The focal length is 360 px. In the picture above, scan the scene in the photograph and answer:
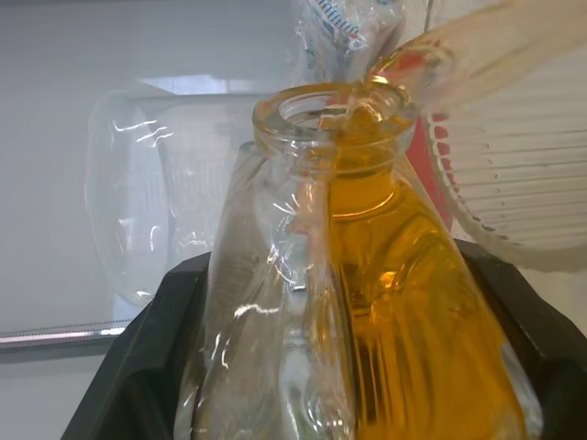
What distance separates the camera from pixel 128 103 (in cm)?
29.3

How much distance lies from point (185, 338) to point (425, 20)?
30.5 centimetres

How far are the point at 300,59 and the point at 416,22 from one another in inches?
9.69

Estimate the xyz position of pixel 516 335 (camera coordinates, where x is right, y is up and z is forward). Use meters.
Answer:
(0.039, -0.020, 0.062)

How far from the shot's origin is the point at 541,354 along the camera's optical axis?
5.8 centimetres

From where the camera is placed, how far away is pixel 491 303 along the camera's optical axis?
6.8cm

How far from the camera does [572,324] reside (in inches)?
2.44

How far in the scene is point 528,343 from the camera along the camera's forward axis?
2.37 inches

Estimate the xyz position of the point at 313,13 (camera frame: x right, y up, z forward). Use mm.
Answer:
(23, 222, 387)

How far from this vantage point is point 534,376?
61 millimetres

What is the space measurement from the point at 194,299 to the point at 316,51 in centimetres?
44.3

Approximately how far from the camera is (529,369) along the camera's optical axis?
0.061 metres

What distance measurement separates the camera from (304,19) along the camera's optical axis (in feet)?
1.405

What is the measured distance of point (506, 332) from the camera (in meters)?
0.065

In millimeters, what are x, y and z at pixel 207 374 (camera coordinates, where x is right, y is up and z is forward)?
(-14, -26, 61)
